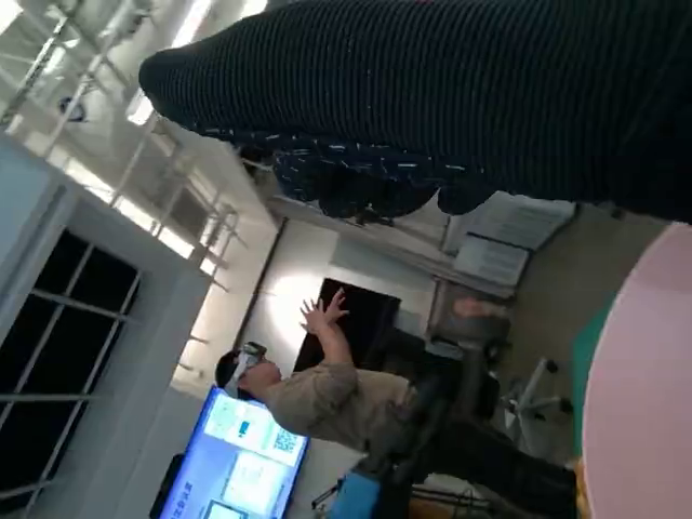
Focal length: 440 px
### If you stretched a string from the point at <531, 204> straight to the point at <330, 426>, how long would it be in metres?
1.78m

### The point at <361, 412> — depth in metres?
1.25m

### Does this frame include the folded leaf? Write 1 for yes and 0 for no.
0

